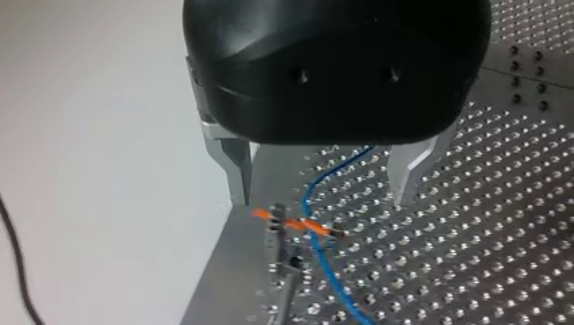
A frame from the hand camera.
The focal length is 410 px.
Prompt: At which pixel can you see a thin metal post, and how far away, in m?
Response: (280, 249), 0.20 m

Prompt: What is the depth value of the spot at pixel (386, 293)? Answer in m. A rough figure will do. Leave out the unit.
Response: 0.33

Prompt: How far into the scene is the spot at pixel (544, 31), counting from the camera? Answer in m. A rough figure will do. Leave out the unit.
Response: 0.55

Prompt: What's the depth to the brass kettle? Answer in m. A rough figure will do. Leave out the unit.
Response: not in the image

